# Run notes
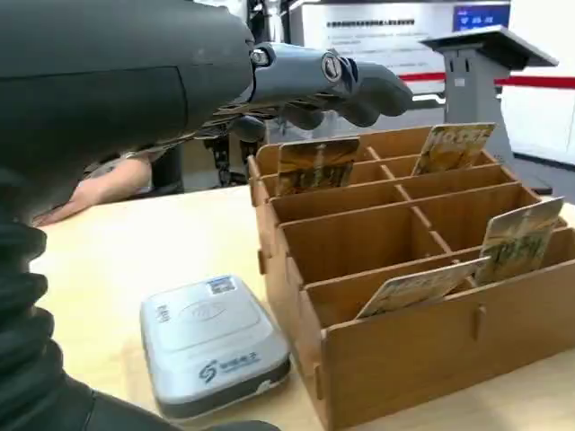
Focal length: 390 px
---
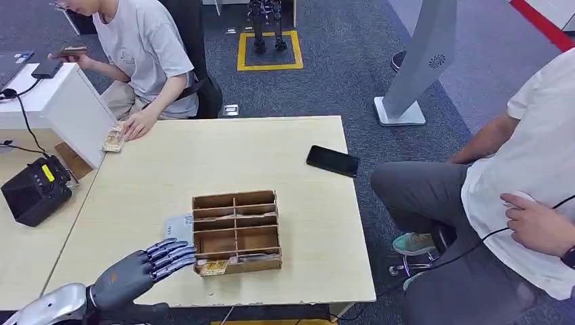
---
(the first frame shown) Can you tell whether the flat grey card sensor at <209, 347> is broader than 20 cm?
No
